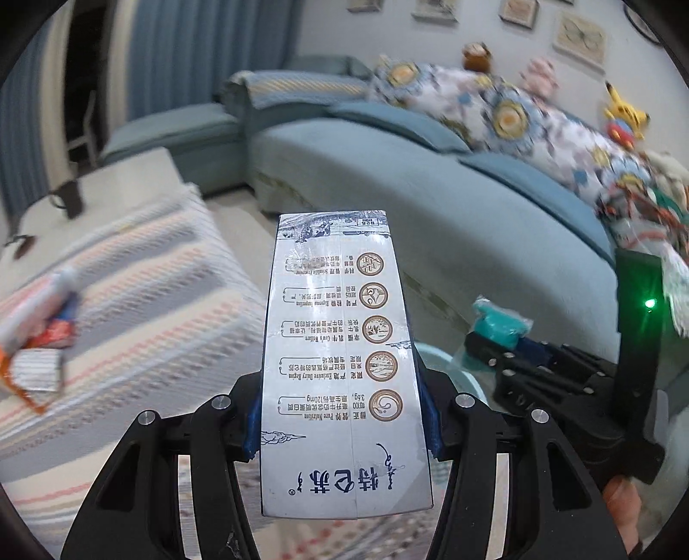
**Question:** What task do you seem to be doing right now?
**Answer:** Picking up or moving a carton

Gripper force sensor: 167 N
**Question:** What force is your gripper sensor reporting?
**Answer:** 167 N

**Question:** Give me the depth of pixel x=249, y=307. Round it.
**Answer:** 28 cm

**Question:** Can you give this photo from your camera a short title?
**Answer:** Gripper Holding a Carton in a Living Room

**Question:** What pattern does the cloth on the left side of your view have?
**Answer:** It has woven stripes in grey, cream and reddish tones.

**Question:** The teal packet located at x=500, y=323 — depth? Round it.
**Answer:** 16 cm

